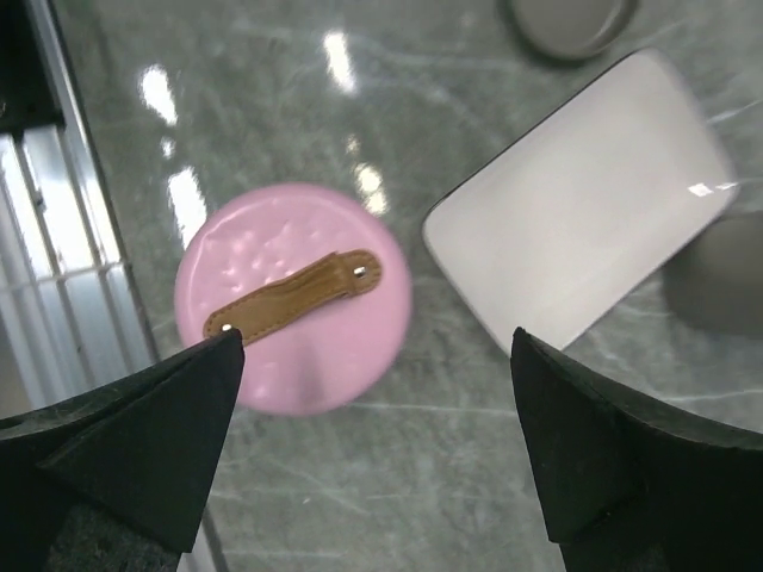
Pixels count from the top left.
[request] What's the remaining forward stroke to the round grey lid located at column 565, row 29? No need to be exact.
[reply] 33 cm
